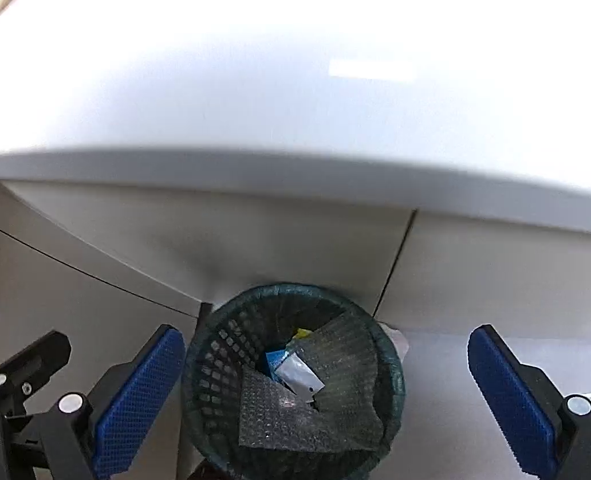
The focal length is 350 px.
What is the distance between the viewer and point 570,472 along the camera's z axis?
41 millimetres

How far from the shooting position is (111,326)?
0.590m

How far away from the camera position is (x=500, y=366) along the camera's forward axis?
0.090 m

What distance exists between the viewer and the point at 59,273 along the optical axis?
0.455 meters

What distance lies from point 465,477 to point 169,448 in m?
0.722

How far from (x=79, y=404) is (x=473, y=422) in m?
0.768

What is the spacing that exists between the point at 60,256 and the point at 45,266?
1.32 inches

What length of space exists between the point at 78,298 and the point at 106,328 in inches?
3.94

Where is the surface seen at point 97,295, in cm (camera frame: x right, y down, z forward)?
(-34.9, 9.7, 54.4)

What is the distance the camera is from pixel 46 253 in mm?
423

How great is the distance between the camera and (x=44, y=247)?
1.368 feet

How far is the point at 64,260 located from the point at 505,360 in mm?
562

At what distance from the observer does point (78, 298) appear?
1.638 feet

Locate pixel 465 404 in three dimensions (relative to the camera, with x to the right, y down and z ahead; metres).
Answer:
(0.347, 0.348, 0.618)

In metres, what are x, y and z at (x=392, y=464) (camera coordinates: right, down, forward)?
(0.196, 0.483, 0.626)

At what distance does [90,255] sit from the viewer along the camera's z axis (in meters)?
0.518

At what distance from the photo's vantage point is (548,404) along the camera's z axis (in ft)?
0.212

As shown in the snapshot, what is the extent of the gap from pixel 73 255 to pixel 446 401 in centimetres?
74.3
